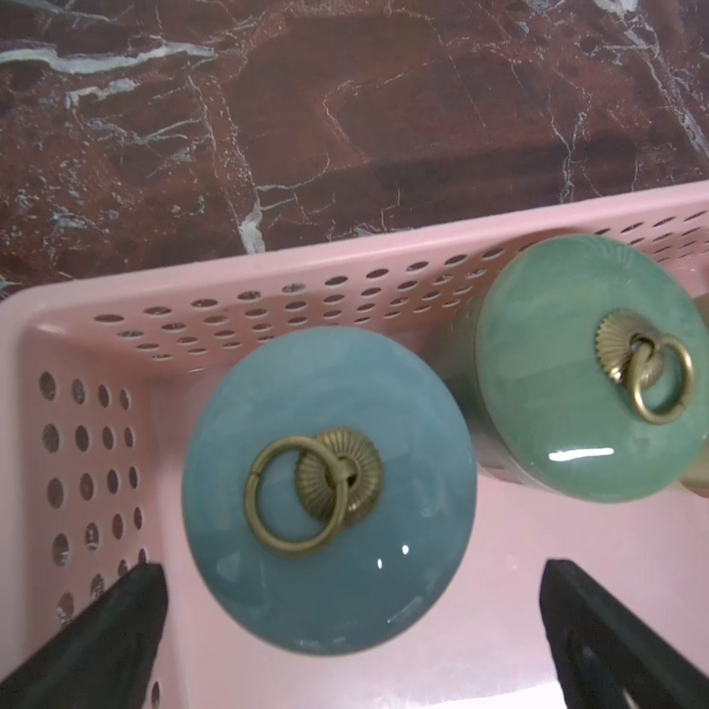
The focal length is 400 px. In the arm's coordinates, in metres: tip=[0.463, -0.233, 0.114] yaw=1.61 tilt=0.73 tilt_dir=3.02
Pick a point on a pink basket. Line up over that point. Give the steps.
Pink basket: at (99, 360)
Where the gripper would land: (352, 576)
Offset right in the image ~ -0.086 m
Offset up in the image ~ 0.059 m
Image right, in the arm's axes = (cos(yaw), sin(yaw)) = (cos(1.61), sin(1.61)) = (-0.039, 0.999)
Image up, in the arm's axes = (-sin(yaw), cos(yaw)) = (-0.999, -0.039)
Move = offset right * image right + offset up * image up = -0.086 * (-0.039, 0.999) + 0.059 * (-0.999, -0.039) = (-0.056, -0.088) m
New position = tip + move = (0.463, -0.233) + (-0.056, -0.088) = (0.407, -0.321) m
Distance to move = sqrt((-0.056)**2 + (-0.088)**2) = 0.104 m
Already lined up (within 0.02 m)? 0.104 >= 0.02, so no
